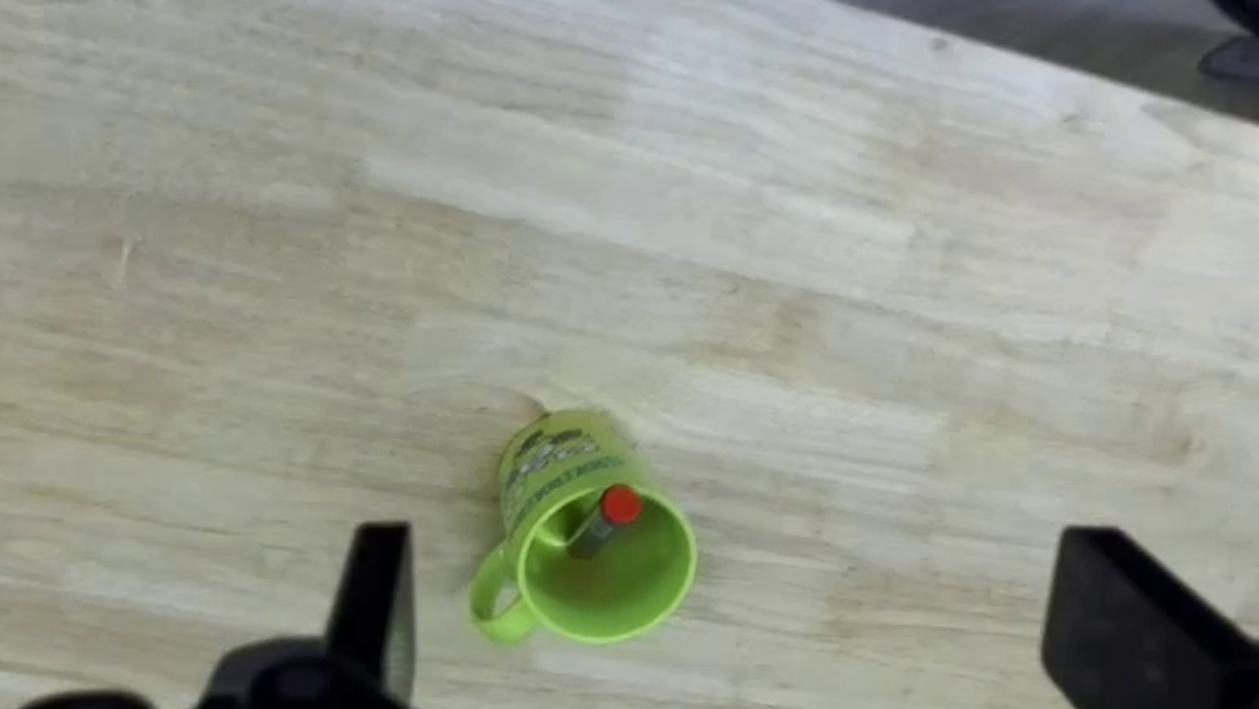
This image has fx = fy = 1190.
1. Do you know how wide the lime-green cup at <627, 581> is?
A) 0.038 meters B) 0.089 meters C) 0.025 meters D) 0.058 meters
B
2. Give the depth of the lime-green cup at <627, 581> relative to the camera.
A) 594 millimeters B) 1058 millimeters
A
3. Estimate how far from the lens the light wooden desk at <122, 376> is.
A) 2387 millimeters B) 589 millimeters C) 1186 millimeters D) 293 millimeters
B
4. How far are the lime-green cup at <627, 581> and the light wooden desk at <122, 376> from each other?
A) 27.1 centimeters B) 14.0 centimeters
A
